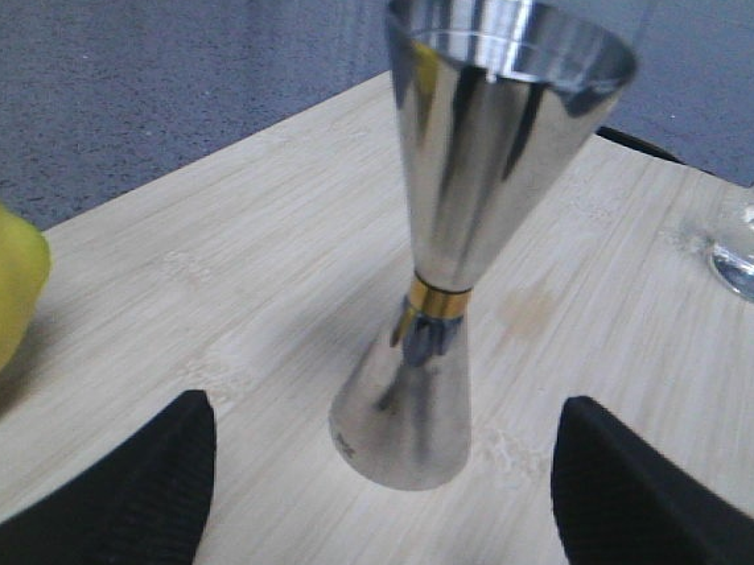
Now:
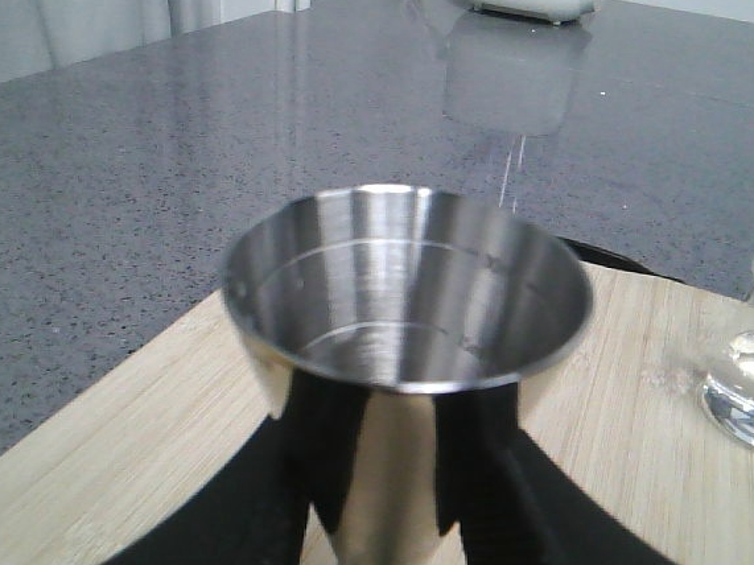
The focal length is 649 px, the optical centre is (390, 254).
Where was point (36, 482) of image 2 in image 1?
[140, 220]
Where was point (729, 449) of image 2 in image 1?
[726, 296]
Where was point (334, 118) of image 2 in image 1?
hidden
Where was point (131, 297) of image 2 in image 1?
[212, 120]
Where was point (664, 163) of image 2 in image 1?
[720, 86]
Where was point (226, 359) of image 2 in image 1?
[295, 167]
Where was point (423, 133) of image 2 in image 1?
hidden
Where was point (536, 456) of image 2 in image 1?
on the gripper
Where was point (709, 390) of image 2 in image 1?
[719, 257]
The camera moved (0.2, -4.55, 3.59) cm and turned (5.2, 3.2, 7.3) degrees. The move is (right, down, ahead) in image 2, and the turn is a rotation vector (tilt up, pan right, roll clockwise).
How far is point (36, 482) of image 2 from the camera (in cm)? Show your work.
Match in image 1: (140, 220)
Lens distortion: small
Without the rotation = (140, 220) rotated by (-5.2, -3.2, -7.3) degrees = (98, 314)
Shift in y = 314 - 482 = -168 px
Pixels from centre = 314 - 254 = 60 px
Depth = (focal length * move down - pixels from centre * move ahead) / shift = (649 * (-4.55) - 60 * 3.59) / (-168) = (-2952.95 - 215.4) / (-168) = -3168.35 / (-168) = 18.9 cm
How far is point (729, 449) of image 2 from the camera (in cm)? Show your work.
Match in image 1: (726, 296)
Lens distortion: small
Without the rotation = (726, 296) rotated by (-5.2, -3.2, -7.3) degrees = (690, 313)
Shift in y = 313 - 449 = -136 px
Pixels from centre = 313 - 254 = 59 px
Depth = (focal length * move down - pixels from centre * move ahead) / shift = (649 * (-4.55) - 59 * 3.59) / (-136) = (-2952.95 - 211.81) / (-136) = -3164.76 / (-136) = 23.3 cm
